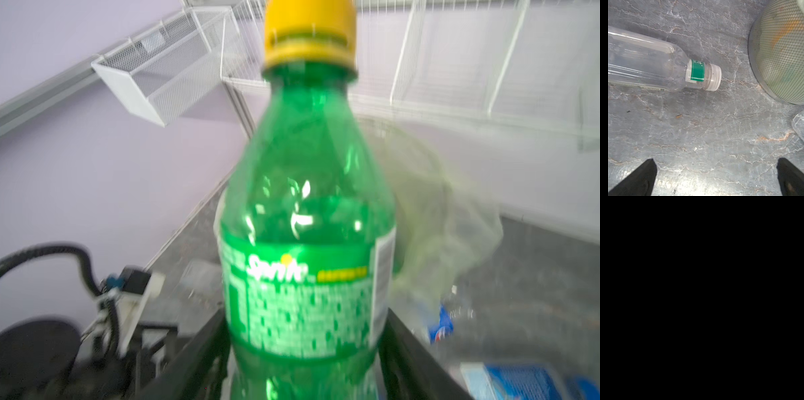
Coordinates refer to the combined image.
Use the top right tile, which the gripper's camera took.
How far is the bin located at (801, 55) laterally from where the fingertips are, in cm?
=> right: 11.8 cm
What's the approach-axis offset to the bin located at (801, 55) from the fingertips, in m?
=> 0.105 m
